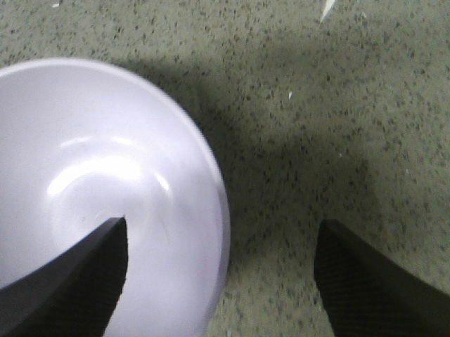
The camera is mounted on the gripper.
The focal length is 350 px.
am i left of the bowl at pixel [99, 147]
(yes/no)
No
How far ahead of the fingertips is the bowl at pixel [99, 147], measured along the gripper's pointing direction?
0.071 metres or so.
